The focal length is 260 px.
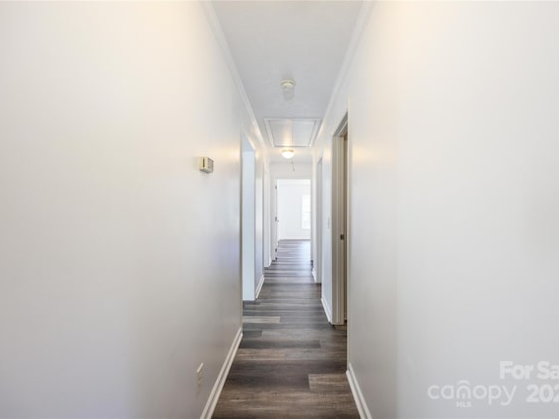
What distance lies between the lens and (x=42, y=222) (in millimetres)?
588

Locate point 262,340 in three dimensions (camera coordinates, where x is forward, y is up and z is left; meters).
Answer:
(2.50, -1.26, 0.16)

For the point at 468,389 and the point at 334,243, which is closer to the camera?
the point at 468,389

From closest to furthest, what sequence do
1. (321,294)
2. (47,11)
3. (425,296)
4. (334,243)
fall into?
(47,11) < (425,296) < (334,243) < (321,294)

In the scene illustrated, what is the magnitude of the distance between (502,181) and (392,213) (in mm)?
582

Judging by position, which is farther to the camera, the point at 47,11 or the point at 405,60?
the point at 405,60

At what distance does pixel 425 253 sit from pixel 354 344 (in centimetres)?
129

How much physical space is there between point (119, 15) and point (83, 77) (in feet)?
0.94

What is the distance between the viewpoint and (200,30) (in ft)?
4.70

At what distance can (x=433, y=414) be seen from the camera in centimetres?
81

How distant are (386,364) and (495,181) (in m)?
1.01

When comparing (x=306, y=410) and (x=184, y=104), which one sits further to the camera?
(x=306, y=410)

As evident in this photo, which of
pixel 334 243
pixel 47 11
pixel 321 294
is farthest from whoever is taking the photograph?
pixel 321 294

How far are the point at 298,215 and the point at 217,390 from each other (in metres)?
9.22

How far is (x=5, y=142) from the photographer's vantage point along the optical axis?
528 mm

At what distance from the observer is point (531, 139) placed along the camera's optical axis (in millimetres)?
493

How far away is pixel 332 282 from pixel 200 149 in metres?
2.09

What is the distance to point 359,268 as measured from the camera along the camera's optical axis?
172cm

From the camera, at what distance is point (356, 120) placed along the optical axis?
5.74 ft

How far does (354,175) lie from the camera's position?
6.14 feet

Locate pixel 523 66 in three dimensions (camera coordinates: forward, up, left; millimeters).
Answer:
(507, 289, -491)

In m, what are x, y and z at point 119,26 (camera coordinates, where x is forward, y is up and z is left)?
(0.80, 0.55, 0.48)

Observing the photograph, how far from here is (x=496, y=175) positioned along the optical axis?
567mm
